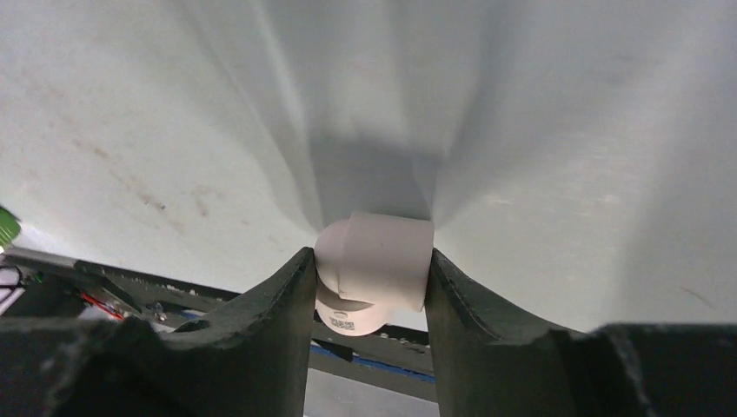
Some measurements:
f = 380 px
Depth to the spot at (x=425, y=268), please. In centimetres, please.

12.3 cm

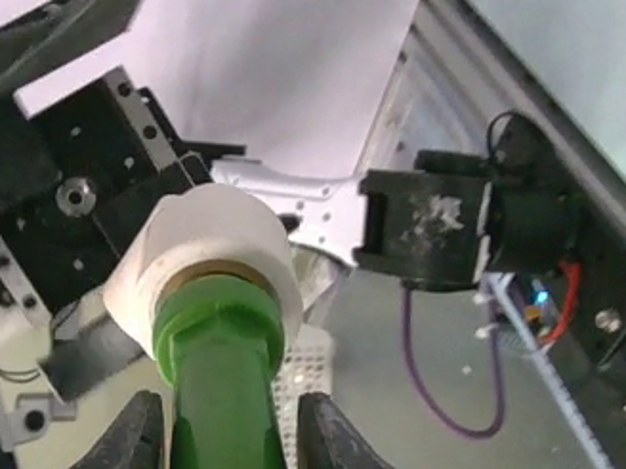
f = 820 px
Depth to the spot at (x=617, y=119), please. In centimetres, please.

55.9 cm

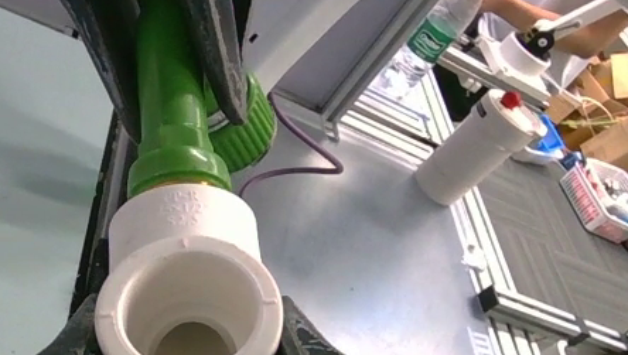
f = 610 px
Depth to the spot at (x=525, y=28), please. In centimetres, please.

150.1 cm

